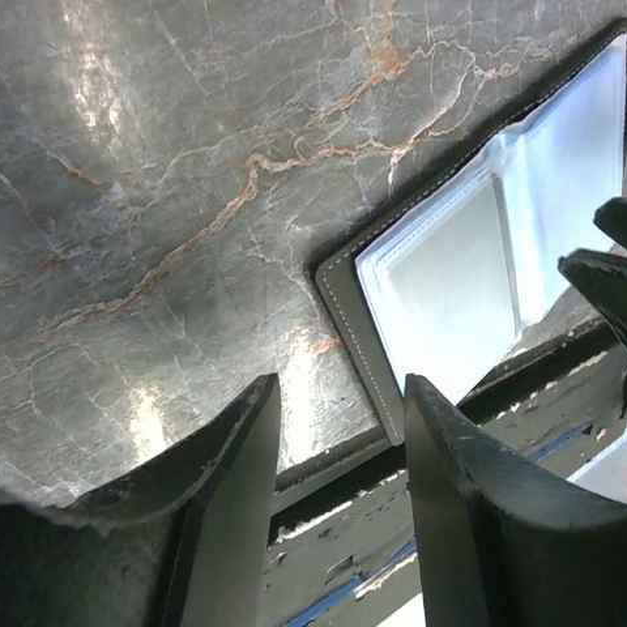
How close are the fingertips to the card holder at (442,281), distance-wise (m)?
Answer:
0.062
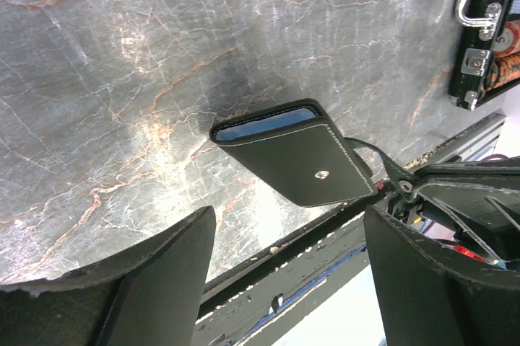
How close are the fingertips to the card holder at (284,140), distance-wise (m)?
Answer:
0.044
